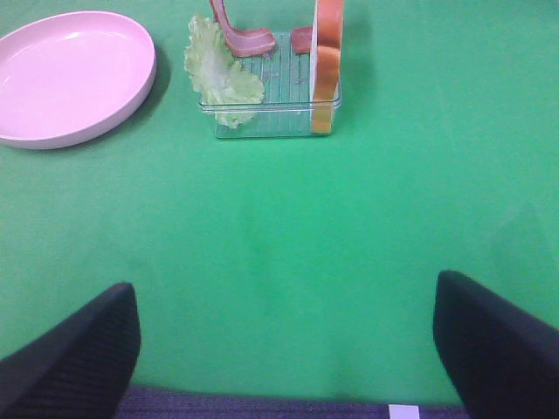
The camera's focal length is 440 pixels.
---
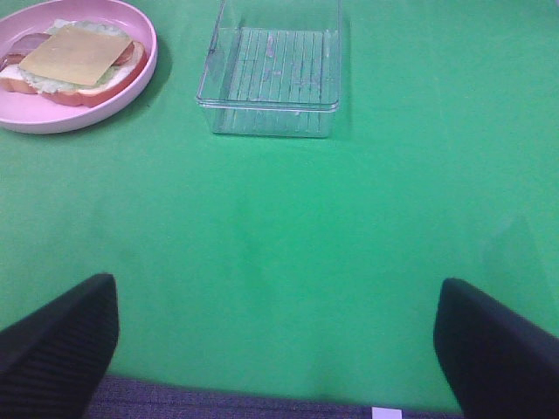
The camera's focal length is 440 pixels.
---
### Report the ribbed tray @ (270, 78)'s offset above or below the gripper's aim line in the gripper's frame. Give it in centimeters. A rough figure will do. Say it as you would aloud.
up two centimetres

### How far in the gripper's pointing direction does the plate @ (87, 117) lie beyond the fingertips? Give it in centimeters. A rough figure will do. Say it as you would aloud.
thirty-two centimetres

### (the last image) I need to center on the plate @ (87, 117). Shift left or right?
left

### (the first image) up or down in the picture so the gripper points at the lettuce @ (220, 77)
up

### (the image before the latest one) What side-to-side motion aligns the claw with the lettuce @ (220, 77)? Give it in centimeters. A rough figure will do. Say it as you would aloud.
left five centimetres

